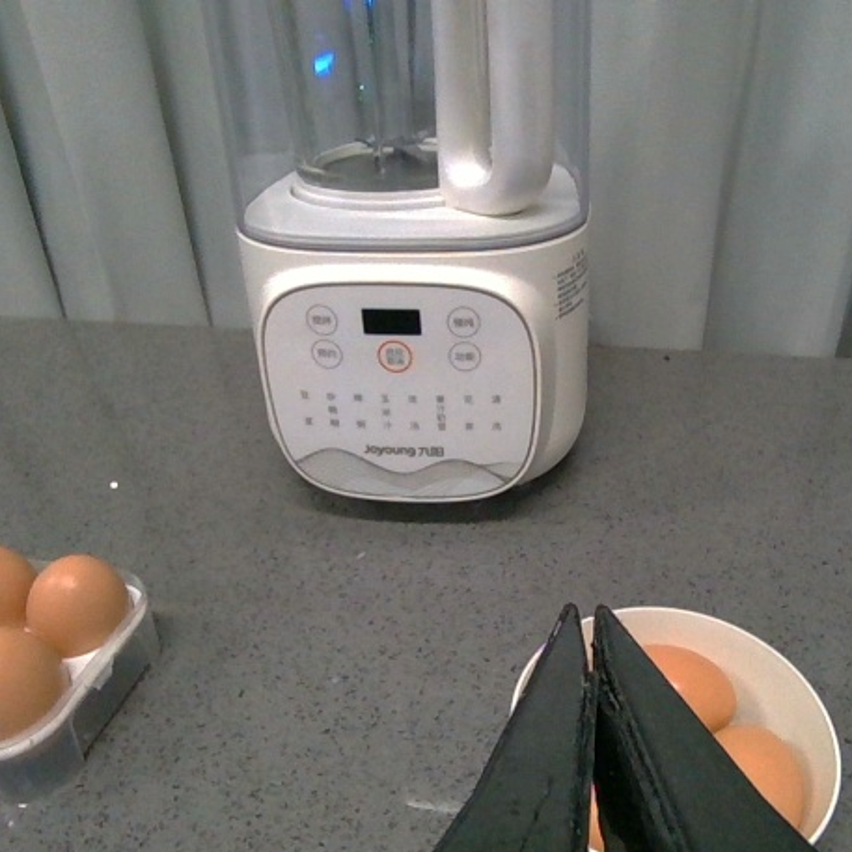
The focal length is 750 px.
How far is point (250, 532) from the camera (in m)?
0.446
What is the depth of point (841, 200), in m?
0.589
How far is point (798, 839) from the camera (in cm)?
6.3
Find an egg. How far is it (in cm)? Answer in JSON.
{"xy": [81, 601], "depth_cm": 32.4}
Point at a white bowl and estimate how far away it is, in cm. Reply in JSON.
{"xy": [776, 698], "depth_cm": 29.2}
